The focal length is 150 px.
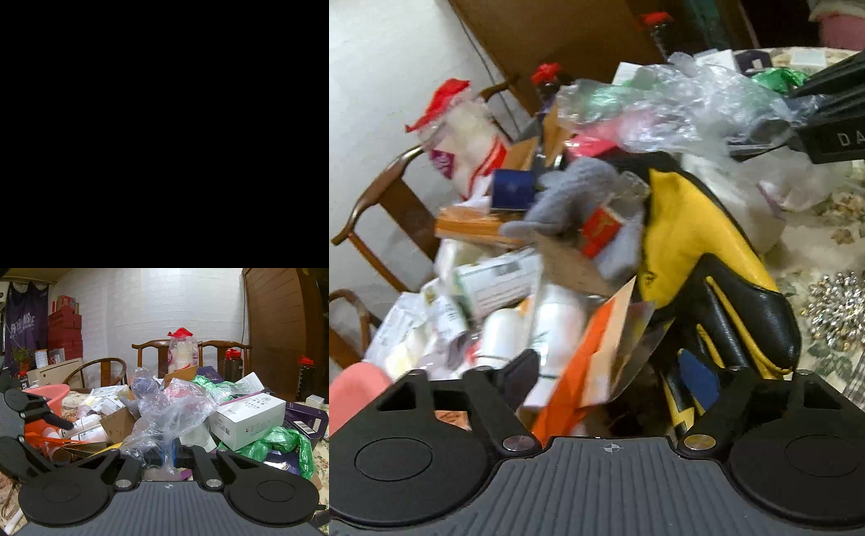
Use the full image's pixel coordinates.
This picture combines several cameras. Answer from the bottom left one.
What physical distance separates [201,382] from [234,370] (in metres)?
0.264

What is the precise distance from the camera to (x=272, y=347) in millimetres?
882

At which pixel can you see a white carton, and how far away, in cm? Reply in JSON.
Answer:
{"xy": [249, 418], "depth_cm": 17.3}

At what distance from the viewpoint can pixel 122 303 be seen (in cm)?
127.4

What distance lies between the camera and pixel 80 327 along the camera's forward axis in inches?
55.17

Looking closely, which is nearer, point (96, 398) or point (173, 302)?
point (96, 398)

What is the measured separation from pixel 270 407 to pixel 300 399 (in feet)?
1.459

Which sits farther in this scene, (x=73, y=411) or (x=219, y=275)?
(x=219, y=275)

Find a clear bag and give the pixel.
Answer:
[164, 410]

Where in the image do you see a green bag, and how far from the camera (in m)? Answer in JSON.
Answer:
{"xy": [273, 443], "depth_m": 0.168}

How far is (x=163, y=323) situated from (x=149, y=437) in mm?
1387

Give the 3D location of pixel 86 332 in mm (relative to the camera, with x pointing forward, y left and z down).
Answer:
(1441, 941, -779)

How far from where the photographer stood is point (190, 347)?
48.8 centimetres

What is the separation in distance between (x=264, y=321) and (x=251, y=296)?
1.182 ft

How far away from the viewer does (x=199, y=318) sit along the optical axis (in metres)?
1.239

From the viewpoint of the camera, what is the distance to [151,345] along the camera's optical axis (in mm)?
1050

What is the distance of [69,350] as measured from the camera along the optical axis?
1282 mm

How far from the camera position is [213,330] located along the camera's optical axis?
4.170 feet

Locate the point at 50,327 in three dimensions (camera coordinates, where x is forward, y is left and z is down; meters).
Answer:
(1.107, 1.242, -0.773)

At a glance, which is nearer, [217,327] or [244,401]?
[244,401]
